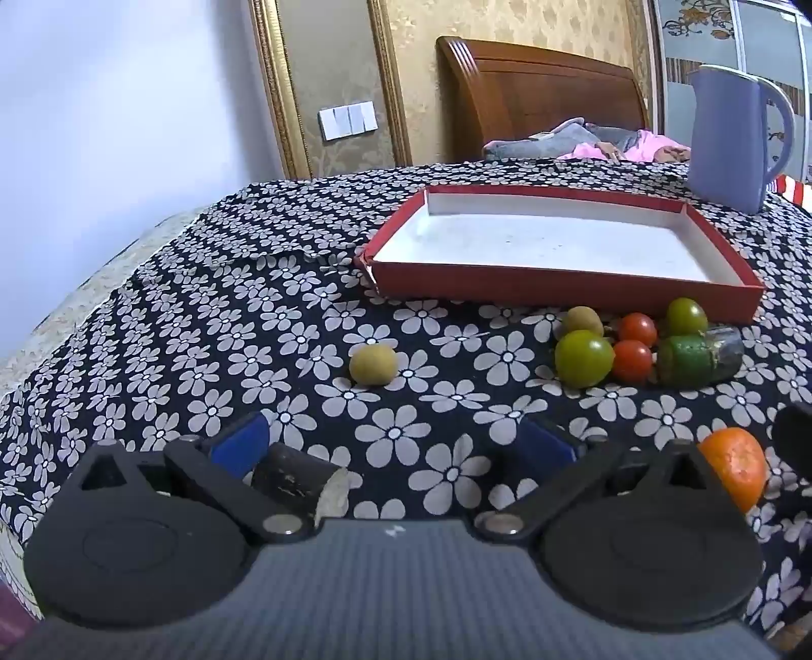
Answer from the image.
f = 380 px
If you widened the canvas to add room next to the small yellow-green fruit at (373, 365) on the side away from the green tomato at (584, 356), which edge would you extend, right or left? left
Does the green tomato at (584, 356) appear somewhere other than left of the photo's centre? yes
